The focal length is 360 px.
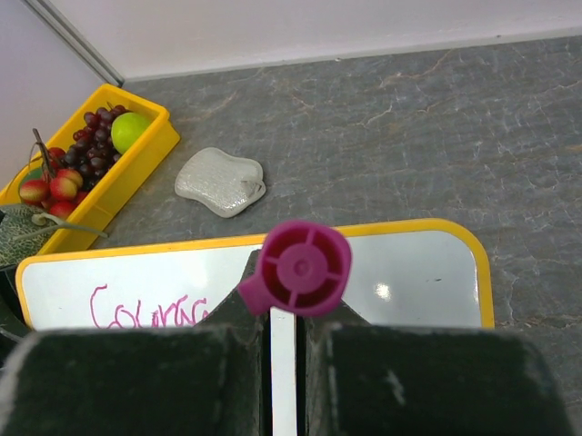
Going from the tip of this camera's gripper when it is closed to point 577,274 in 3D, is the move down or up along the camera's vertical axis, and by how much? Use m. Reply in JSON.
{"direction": "down", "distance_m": 0.030}

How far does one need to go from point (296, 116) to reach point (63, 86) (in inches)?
22.02

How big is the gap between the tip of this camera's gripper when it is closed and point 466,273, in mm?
95

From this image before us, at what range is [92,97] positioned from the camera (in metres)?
0.684

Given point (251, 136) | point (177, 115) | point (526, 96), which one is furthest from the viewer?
point (177, 115)

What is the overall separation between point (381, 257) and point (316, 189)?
10.60 inches

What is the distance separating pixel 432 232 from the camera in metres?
0.180

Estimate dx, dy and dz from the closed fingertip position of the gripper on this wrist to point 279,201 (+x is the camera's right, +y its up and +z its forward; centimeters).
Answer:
(-1.1, 4.1, 31.8)

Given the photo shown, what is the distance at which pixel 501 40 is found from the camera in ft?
1.497

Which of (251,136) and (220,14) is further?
(220,14)

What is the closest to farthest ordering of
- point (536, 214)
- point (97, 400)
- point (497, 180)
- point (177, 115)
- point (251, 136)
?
point (97, 400) < point (536, 214) < point (497, 180) < point (251, 136) < point (177, 115)

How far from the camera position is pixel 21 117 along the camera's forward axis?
696mm

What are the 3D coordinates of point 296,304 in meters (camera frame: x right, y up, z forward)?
(0.002, -0.018, 0.076)

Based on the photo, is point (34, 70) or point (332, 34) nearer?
point (332, 34)

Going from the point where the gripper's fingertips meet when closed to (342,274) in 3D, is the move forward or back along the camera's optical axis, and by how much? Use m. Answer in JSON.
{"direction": "back", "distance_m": 0.075}

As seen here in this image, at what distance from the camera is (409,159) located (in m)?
0.423

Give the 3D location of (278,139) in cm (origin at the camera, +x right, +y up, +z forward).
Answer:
(-1.6, 11.6, 52.3)

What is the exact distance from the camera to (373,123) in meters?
0.469

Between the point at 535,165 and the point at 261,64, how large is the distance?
46.2cm

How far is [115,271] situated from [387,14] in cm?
49.0

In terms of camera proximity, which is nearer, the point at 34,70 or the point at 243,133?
the point at 243,133

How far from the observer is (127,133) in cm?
58.0

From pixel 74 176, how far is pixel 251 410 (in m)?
0.615

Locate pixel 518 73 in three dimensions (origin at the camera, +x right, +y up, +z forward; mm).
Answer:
(277, 176, 424)

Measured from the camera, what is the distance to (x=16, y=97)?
2.245 feet

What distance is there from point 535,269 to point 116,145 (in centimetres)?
60.2

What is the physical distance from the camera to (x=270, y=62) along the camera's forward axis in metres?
0.622
